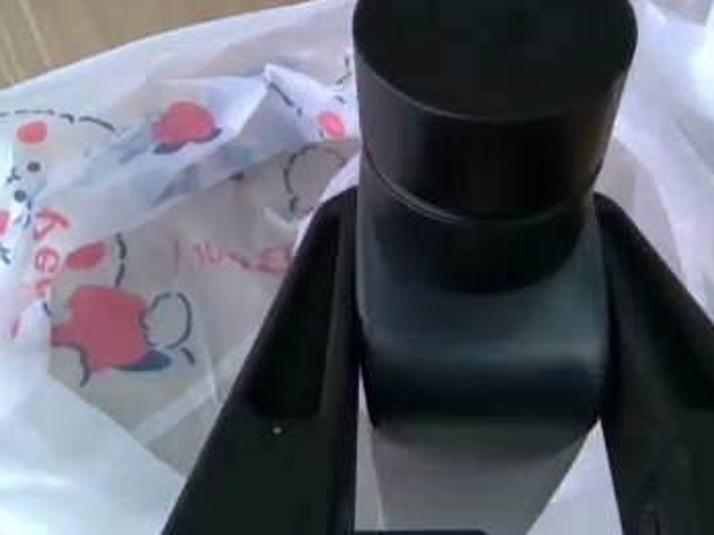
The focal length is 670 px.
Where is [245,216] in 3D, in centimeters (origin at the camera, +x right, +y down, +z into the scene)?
(-4.8, -2.2, 29.2)

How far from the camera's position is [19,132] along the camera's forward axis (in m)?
0.244

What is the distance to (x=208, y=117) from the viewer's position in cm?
26.9

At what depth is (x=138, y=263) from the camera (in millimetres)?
291

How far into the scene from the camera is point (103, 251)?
28.8 cm

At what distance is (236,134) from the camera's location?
0.275 meters

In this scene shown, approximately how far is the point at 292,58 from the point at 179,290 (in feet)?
0.351

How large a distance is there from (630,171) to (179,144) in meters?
0.175

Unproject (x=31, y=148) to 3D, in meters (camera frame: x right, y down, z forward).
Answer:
(-0.117, -0.043, 0.250)

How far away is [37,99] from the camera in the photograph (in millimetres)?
241

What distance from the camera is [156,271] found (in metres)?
0.291

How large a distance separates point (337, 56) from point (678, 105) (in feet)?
0.427

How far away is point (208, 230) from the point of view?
0.959 ft

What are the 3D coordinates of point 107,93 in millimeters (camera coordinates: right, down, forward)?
(-91, -64, 251)

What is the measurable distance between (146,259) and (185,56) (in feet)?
0.288

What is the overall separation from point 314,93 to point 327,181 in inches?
1.50

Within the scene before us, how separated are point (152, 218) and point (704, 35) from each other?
0.218 m

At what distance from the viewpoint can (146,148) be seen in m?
0.269
